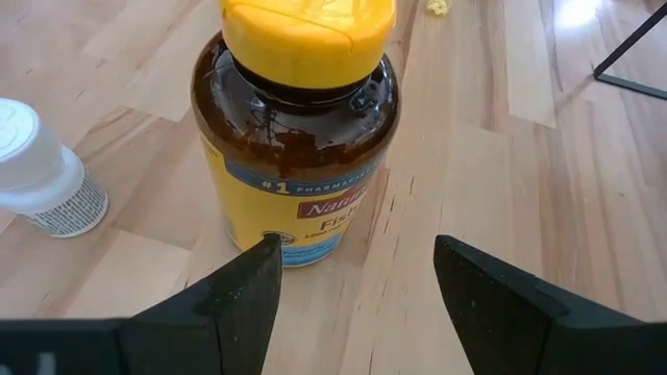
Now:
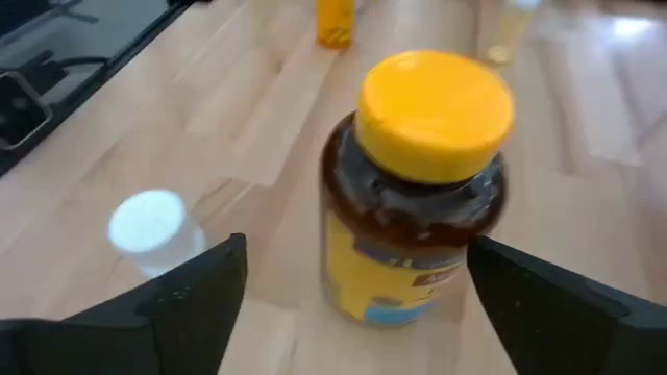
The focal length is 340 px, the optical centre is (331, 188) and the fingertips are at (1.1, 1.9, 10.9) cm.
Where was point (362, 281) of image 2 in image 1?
[247, 213]
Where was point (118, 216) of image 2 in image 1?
out of view
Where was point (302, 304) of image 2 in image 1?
[198, 243]
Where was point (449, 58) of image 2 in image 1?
out of view
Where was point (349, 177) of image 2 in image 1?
[224, 91]
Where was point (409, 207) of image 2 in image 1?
[284, 121]
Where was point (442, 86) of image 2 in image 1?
out of view
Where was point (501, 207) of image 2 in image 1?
[393, 133]
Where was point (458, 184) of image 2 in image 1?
[339, 97]
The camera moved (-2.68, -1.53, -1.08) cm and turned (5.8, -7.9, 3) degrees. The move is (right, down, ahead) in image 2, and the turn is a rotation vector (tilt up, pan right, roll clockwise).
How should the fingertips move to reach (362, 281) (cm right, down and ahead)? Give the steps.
In image 1: (247, 213)
Lens distortion: small
With the camera's turn undone = (247, 213) rotated by (-5.8, 7.9, -3) degrees = (297, 250)
Parallax in x = 297 - 362 = -65 px
Pixels from centre = 297 - 331 = -34 px
Depth = (focal length * move right - pixels from centre * move ahead) / parallax = (340 * (-2.68) - (-34) * (-1.08)) / (-65) = (-911.2 - 36.72) / (-65) = -947.92 / (-65) = 14.6 cm
Right of the camera = (x - centre x) * depth / focal length = (362 - 331) * 14.6 / 340 = 1.3 cm
Down from the camera = (y - centre y) * depth / focal length = (281 - 188) * 14.6 / 340 = 4.0 cm
From the fingertips = (right, down, depth) - fingertips = (1.3, 4.0, 14.6) - (1.1, 1.9, 10.9) = (0.2, 2.1, 3.7) cm
Would the fingertips close on that exact spot? no
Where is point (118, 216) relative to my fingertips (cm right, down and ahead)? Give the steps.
In image 1: out of view, so can't triangulate
Depth by eye: about 15.3 cm
Right of the camera = (x - centre x) * depth / focal length = (118 - 331) * 15.3 / 340 = -9.6 cm
Down from the camera = (y - centre y) * depth / focal length = (216 - 188) * 15.3 / 340 = 1.3 cm
From the fingertips = (right, down, depth) - fingertips = (-9.6, 1.3, 15.3) - (1.1, 1.9, 10.9) = (-10.7, -0.6, 4.4) cm
Would the fingertips close on that exact spot? no
